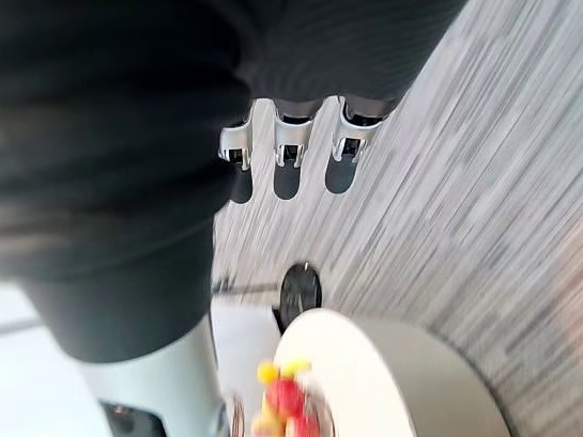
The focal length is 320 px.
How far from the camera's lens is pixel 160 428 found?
68 millimetres

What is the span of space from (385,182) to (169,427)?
1053mm

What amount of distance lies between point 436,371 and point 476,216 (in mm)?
348

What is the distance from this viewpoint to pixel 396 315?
937mm

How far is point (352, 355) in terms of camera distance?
0.664 metres

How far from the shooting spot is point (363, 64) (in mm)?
70

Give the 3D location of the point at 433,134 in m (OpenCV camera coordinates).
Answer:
(0.381, -0.228, 0.909)

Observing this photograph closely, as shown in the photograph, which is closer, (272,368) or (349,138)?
(349,138)

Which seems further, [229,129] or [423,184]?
[423,184]

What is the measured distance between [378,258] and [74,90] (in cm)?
105.4

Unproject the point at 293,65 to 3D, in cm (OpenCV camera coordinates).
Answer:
(0.0, -3.0, 6.4)

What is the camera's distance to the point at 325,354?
2.464ft

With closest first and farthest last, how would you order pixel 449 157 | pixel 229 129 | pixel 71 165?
pixel 71 165
pixel 229 129
pixel 449 157

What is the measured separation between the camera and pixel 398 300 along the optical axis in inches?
36.87

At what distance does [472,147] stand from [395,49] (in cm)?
84.0

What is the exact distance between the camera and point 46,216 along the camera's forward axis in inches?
1.75

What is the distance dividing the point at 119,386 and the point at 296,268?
4.760 feet

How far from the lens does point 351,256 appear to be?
117.0cm

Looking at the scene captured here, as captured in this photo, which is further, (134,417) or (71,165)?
(134,417)

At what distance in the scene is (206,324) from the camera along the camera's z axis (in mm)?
74

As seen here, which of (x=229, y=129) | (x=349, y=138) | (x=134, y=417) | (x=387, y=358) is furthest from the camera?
(x=387, y=358)

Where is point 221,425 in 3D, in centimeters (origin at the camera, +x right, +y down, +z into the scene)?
(-1.7, 5.2, 7.9)

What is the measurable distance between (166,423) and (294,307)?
142.2cm
